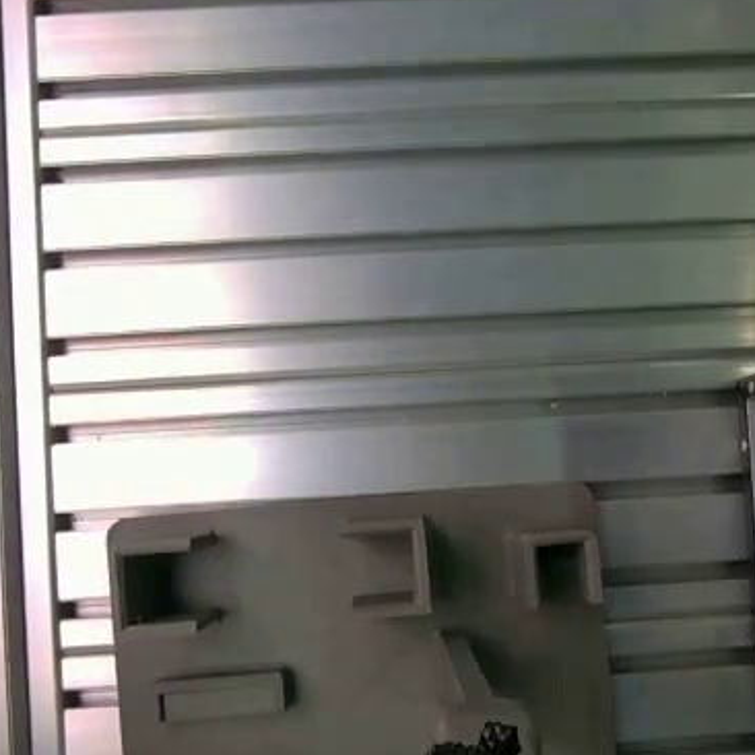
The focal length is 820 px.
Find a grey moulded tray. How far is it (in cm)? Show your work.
Position in the image: (359, 657)
Edge pixels: (121, 698), (611, 663)
Span in pixels = √((611 - 121)² + (698 - 663)²) = 491 px
True span ≈ 21.8 cm
Distance = focal length · true span / span in pixels = 820 · 21.8 / 491 = 36.4 cm
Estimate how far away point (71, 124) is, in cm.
37.4
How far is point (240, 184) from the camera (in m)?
0.374
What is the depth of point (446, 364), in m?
0.374
